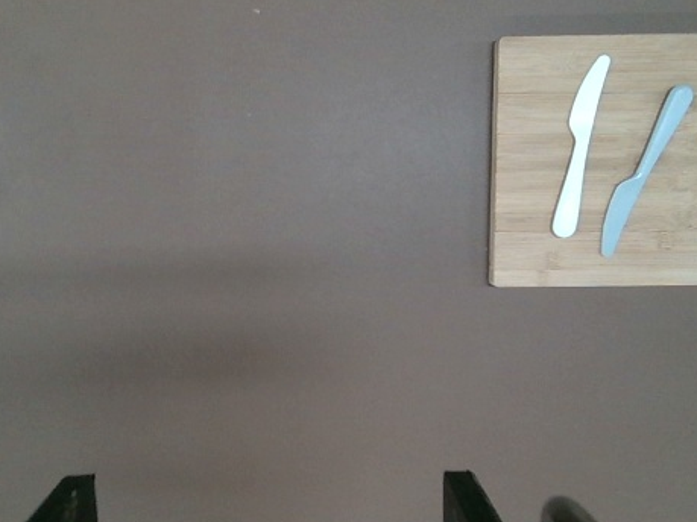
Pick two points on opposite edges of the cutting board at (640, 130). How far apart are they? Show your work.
Physical span: about 23.8 cm
Opposite edges: (640, 35), (640, 284)
Apparent span = 284 - 35 = 249 px
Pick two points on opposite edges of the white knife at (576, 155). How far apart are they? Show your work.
Physical span: about 16.8 cm
Opposite edges: (560, 237), (595, 62)
Apparent span = sqrt((595 - 560)^2 + (237 - 62)^2) = 178 px
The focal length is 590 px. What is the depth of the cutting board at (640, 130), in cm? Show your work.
Depth = focal length * physical span / apparent span = 590 * 23.8 / 249 = 56.4 cm
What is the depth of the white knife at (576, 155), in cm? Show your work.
Depth = focal length * physical span / apparent span = 590 * 16.8 / 178 = 55.7 cm
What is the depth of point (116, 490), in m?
0.631
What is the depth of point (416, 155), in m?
0.579
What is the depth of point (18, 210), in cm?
59.5
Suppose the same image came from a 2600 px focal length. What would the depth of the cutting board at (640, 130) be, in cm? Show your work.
Depth = focal length * physical span / apparent span = 2600 * 23.8 / 249 = 248.5 cm
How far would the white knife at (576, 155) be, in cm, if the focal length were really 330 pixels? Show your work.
Depth = focal length * physical span / apparent span = 330 * 16.8 / 178 = 31.1 cm
